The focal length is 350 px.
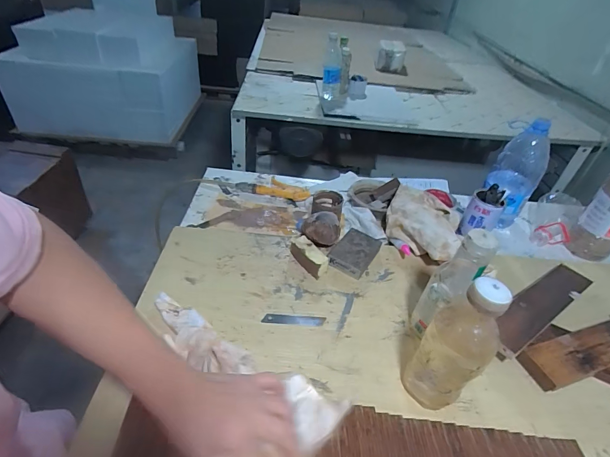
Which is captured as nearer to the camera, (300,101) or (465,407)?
(465,407)

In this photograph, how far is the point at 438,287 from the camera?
19.38 inches

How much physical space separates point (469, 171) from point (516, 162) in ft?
3.165

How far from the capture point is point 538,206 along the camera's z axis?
2.965ft

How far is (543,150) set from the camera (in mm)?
730

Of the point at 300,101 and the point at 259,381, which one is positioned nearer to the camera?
the point at 259,381

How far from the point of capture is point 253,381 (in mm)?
371

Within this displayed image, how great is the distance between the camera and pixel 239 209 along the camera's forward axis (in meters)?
0.792

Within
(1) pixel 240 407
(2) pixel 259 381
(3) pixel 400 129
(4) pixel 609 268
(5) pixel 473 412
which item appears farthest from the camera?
(3) pixel 400 129

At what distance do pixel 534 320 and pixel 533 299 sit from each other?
0.046m

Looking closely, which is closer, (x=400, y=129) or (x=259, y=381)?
(x=259, y=381)

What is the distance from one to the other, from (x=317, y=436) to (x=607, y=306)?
59.6 cm

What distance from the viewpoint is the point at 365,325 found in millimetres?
566

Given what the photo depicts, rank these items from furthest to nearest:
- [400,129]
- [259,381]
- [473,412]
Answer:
[400,129] > [473,412] > [259,381]

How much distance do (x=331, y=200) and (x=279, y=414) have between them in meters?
0.480

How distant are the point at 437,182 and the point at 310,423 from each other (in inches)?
29.91

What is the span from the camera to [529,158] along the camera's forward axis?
29.40 inches

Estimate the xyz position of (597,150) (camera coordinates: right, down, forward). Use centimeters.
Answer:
(105.8, -28.4, 127.5)

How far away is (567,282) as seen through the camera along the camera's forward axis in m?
0.660

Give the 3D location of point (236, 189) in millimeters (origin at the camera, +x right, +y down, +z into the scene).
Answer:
(-165, -93, 835)

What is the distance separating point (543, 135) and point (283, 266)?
597mm

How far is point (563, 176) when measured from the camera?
1.389 m

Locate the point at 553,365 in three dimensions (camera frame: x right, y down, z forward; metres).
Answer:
(0.360, 0.199, 0.510)
